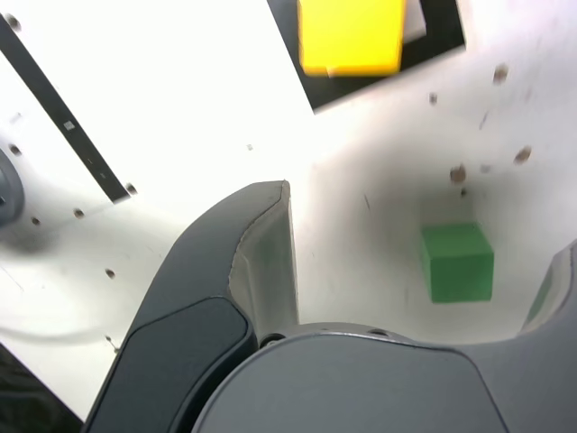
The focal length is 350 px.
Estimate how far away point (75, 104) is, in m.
0.263
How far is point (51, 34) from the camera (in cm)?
24.1
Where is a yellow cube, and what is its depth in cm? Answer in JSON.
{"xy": [352, 35], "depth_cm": 13.9}
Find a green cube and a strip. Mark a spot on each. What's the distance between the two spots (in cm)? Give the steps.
Green cube: pixel (456, 261), depth ≈ 23.0 cm
Strip: pixel (63, 113), depth ≈ 26.8 cm
Offset in the image plane ≈ 30.3 cm
Depth offset = 26.8 − 23.0 = 3.8 cm
Straight-line distance = √(offset in the image plane² + depth offset²) = √(30.3² + 3.8²) = 30.5 cm
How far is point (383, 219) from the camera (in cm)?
26.7
